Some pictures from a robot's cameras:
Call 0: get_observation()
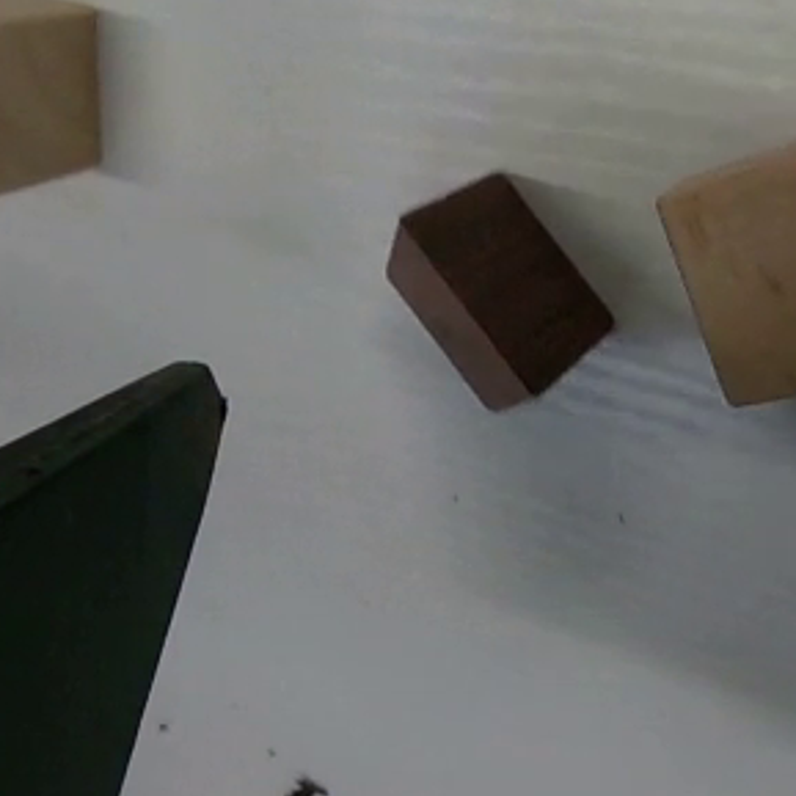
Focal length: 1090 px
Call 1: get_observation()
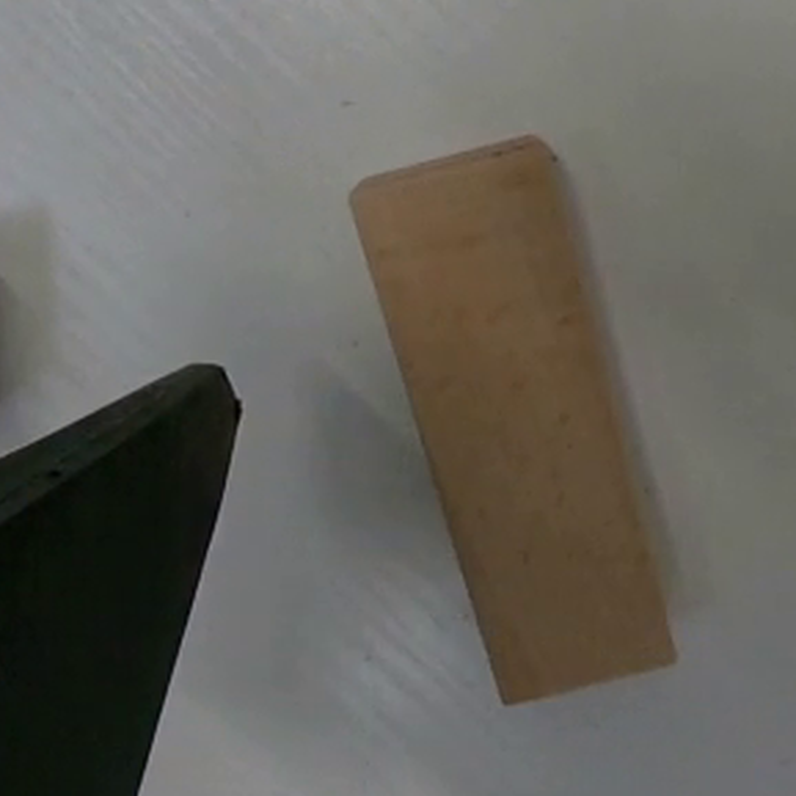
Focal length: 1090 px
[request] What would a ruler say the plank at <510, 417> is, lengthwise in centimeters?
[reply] It's about 9.0 cm long.
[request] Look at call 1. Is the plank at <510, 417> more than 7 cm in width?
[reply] no
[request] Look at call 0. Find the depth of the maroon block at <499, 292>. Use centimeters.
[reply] It's 14.7 cm away.
